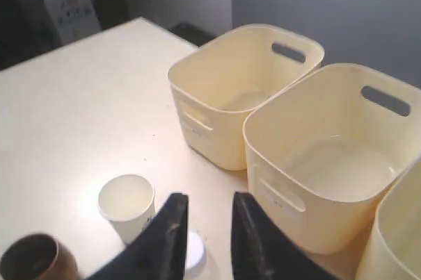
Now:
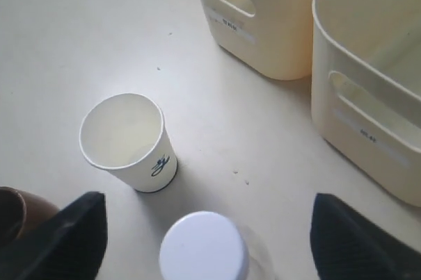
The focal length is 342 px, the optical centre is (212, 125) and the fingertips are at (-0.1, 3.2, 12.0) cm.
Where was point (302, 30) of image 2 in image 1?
[240, 140]
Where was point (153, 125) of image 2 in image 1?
[146, 195]
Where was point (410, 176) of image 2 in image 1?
[301, 229]
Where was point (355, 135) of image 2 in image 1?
[271, 204]
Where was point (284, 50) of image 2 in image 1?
[230, 151]
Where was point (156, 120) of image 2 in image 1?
[149, 192]
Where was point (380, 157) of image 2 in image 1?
[286, 218]
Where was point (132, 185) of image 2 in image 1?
[123, 238]
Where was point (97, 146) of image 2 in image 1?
[108, 206]
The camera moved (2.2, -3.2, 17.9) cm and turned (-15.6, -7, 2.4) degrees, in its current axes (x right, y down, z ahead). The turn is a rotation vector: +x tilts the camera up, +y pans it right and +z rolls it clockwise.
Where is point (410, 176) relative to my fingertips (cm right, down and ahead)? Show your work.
Match in image 1: (301, 229)
Lens distortion: small
With the camera's turn undone = (301, 229) rotated by (15.6, 7, -2.4) degrees = (345, 130)
Disparity in x = 345 - 410 = -65 px
Pixels from centre = 345 - 212 = 133 px
Depth = (focal length * move right - pixels from centre * move ahead) / disparity = (342 * 2.2 - 133 * 17.9) / (-65) = (752.4 - 2380.7) / (-65) = -1628.3 / (-65) = 25.1 cm
Right of the camera = (x - centre x) * depth / focal length = (410 - 212) * 25.1 / 342 = 14.5 cm
Down from the camera = (y - centre y) * depth / focal length = (176 - 125) * 25.1 / 342 = 3.7 cm
Offset = (right, down, depth) - fingertips = (14.5, 3.7, 25.1) - (-0.1, 3.2, 12.0) = (14.6, 0.5, 13.1) cm
Would the fingertips close on that exact spot? no
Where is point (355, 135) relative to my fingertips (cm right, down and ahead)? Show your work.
Match in image 1: (271, 204)
Lens distortion: small
With the camera's turn undone = (271, 204) rotated by (15.6, 7, -2.4) degrees = (315, 107)
Disparity in x = 315 - 355 = -40 px
Pixels from centre = 315 - 212 = 103 px
Depth = (focal length * move right - pixels from centre * move ahead) / disparity = (342 * 2.2 - 103 * 17.9) / (-40) = (752.4 - 1843.7) / (-40) = -1091.3 / (-40) = 27.3 cm
Right of the camera ≈ 11.2 cm
Down from the camera ≈ 0.8 cm
Offset = (right, down, depth) - fingertips = (11.2, 0.8, 27.3) - (-0.1, 3.2, 12.0) = (11.3, -2.4, 15.3) cm
Would the fingertips close on that exact spot? no
